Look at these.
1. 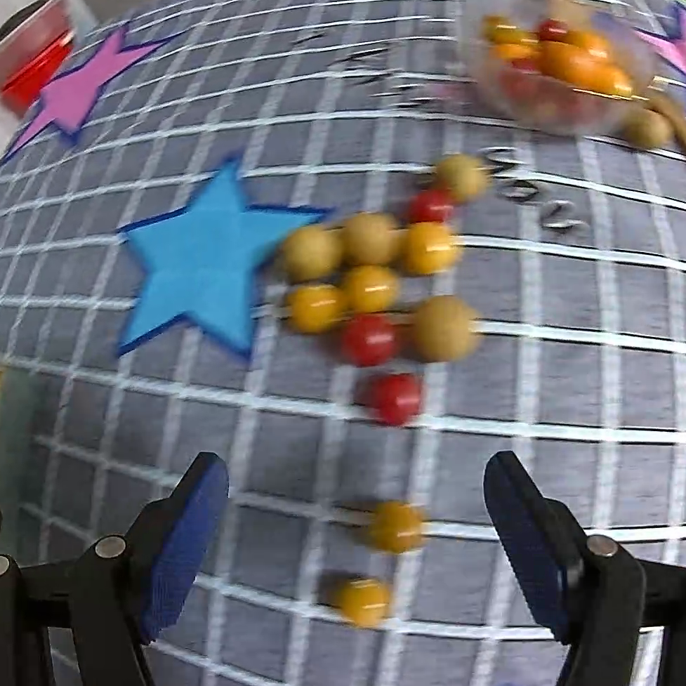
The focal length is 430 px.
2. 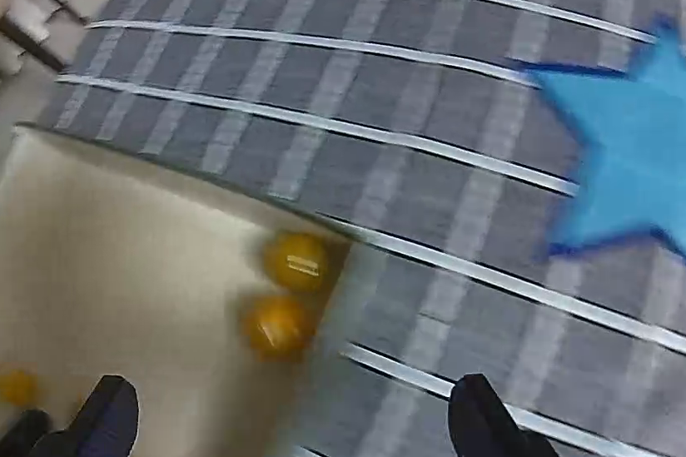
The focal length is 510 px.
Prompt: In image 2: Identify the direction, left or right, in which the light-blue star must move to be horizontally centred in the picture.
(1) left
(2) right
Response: 1

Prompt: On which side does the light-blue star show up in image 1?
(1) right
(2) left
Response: 2

